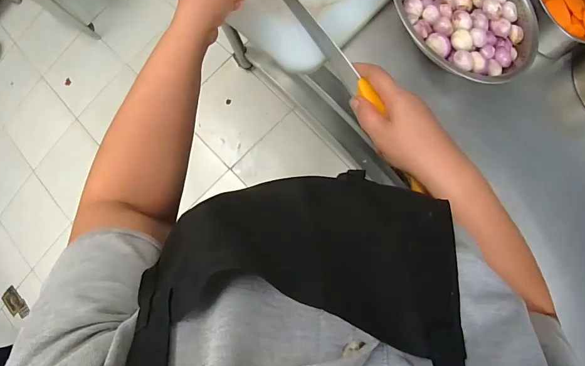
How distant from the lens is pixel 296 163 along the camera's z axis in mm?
1314

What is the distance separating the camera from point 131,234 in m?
0.264

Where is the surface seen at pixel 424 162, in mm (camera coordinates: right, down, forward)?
(118, -20, 331)

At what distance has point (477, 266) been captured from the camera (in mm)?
238

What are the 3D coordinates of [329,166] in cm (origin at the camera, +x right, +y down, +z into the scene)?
(12.3, -5.3, 128.2)

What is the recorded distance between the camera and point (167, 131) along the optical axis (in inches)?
13.45

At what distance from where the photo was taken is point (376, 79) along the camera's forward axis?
1.208ft

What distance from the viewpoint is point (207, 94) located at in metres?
1.313

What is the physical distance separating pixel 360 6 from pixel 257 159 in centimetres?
88.0

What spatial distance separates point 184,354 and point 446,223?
0.194 metres

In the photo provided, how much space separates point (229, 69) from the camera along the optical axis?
4.277 feet

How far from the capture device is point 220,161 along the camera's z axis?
4.289 feet

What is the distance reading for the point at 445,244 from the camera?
9.59 inches

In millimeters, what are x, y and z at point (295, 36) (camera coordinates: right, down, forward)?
(10, -183, 466)
